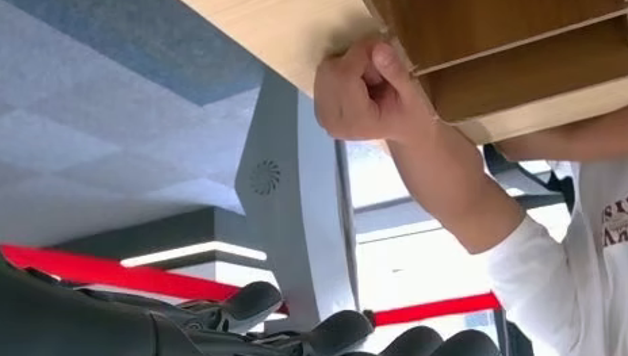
**Estimate depth: the surface at (550, 267).
1. 79.6 centimetres
2. 46.5 centimetres**
1. 79.6 centimetres

**Compare the depth of the surface at (590, 184) and the surface at (280, 229); which is closer to the camera?
1. the surface at (590, 184)
2. the surface at (280, 229)**
1. the surface at (590, 184)

**Between the surface at (565, 353) and the surface at (368, 64), which is nearer the lens?
1. the surface at (565, 353)
2. the surface at (368, 64)**
2. the surface at (368, 64)

**Need depth of the surface at (129, 256) from the camera.
1. 342.6 centimetres
2. 606.0 centimetres
3. 193.7 centimetres
4. 109.5 centimetres**
1. 342.6 centimetres

**Estimate the camera's range to the surface at (594, 138).
1. 67.7 centimetres
2. 39.1 centimetres**
1. 67.7 centimetres

